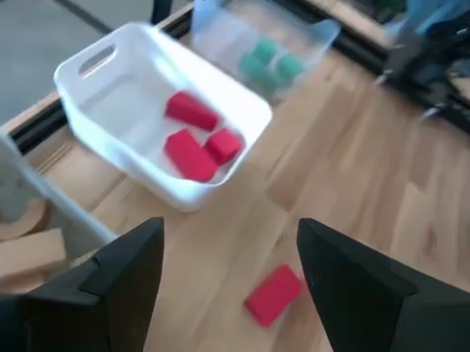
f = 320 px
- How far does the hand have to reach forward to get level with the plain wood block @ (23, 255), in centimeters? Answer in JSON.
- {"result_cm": 12.9}
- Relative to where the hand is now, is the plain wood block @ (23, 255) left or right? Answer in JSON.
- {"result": "left"}
